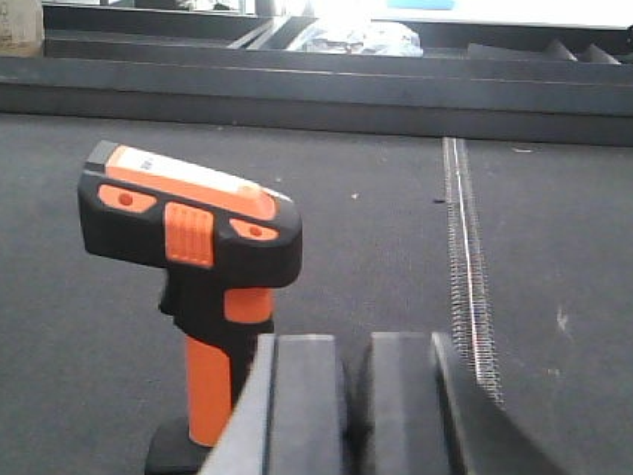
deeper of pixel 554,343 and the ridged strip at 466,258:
The ridged strip at 466,258.
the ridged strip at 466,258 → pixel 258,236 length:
34.7 cm.
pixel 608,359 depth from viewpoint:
51.8 cm.
